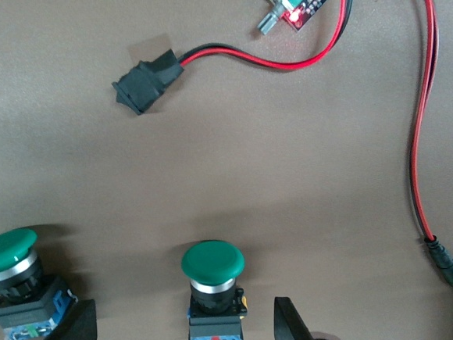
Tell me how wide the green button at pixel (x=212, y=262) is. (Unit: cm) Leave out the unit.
3.8

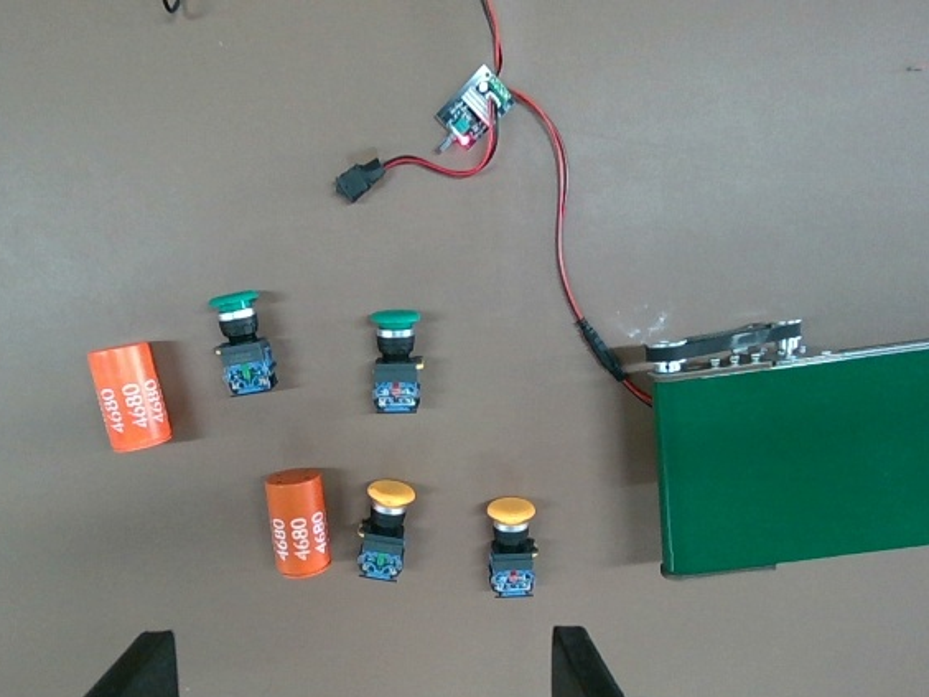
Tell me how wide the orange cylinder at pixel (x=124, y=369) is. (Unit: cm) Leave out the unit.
4.6

